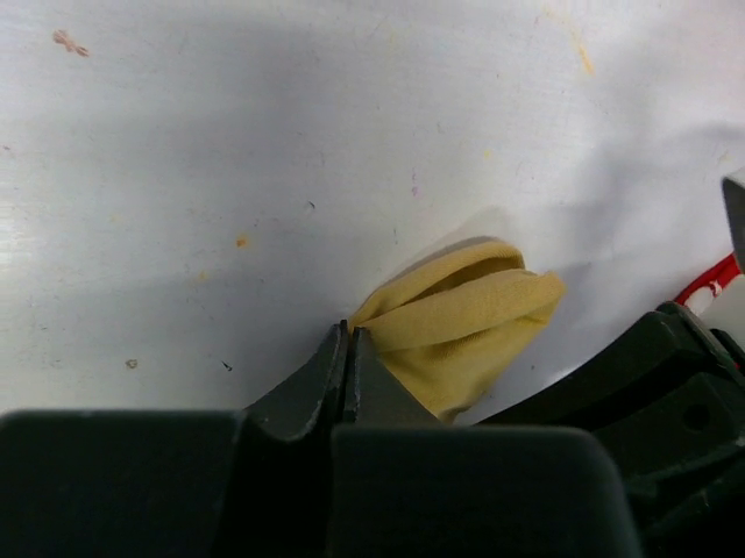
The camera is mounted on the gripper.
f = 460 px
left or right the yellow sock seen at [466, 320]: right
